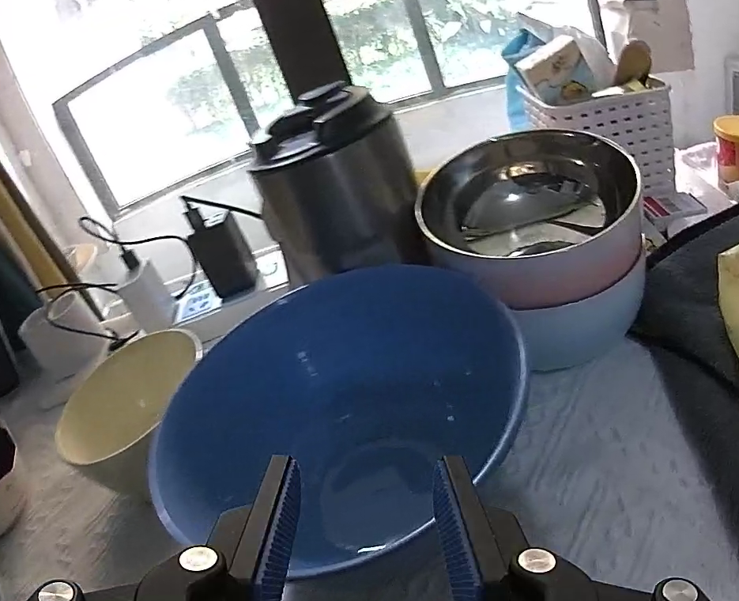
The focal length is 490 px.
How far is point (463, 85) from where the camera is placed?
72.46 inches

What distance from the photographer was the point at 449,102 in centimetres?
178.3

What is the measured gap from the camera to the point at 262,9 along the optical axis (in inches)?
16.23

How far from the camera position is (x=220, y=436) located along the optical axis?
229 mm

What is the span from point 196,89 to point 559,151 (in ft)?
6.110

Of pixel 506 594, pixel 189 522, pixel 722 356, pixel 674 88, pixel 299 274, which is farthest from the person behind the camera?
pixel 674 88

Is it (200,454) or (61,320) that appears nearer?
(200,454)

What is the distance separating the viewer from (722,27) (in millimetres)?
1433

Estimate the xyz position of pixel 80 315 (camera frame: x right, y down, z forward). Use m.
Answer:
(-0.297, 0.010, 0.438)

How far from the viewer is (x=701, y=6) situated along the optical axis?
1396 mm

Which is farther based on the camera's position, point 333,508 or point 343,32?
point 343,32

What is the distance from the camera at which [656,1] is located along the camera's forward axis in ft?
4.672

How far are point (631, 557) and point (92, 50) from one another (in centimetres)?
219.5

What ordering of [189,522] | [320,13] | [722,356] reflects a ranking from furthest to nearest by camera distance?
[320,13] > [722,356] > [189,522]

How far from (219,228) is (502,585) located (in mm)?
364

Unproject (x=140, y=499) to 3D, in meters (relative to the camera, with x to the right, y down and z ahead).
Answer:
(-0.155, 0.131, 0.282)

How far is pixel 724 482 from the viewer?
0.532 feet

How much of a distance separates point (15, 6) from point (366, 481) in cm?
225.2

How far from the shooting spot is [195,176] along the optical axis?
1.959 m

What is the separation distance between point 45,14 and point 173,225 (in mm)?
1145

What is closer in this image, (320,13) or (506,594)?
(506,594)

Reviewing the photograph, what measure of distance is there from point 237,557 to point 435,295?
168mm

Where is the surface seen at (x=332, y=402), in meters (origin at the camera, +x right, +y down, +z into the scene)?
(-0.020, 0.056, 0.263)
